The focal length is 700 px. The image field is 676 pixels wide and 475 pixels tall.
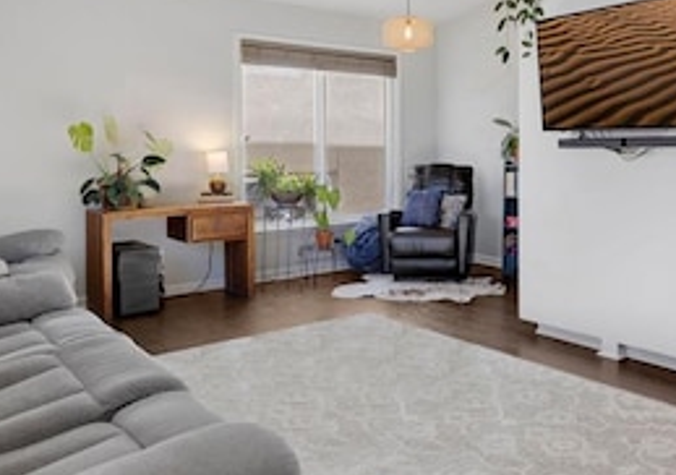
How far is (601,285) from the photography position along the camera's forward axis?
3.78 meters

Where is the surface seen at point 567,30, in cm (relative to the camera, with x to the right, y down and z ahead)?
(128, -115, 361)

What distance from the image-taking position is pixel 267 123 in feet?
21.1

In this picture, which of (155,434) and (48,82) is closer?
(155,434)

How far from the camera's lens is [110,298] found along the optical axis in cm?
527

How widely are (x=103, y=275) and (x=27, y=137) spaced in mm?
1112

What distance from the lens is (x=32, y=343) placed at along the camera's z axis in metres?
2.68

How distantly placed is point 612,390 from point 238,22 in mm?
4352

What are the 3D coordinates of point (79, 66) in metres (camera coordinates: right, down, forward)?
(-1.83, -1.28, 5.42)

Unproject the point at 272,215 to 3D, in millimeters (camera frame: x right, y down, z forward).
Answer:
(-518, -221, 6379)

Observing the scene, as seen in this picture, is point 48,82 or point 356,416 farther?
point 48,82

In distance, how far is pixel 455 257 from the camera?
5.84 metres

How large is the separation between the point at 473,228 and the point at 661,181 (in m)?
2.85

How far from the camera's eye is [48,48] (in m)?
5.29

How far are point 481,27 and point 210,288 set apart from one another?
346 centimetres

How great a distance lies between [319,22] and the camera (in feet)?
21.0

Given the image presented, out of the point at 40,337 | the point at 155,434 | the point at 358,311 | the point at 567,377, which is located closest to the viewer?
the point at 155,434

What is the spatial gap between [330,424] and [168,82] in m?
3.62

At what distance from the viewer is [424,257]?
5891 millimetres

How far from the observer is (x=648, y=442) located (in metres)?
2.67

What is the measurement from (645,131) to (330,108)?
377cm

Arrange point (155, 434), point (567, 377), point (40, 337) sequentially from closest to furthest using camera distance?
point (155, 434), point (40, 337), point (567, 377)

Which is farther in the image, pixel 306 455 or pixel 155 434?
pixel 306 455
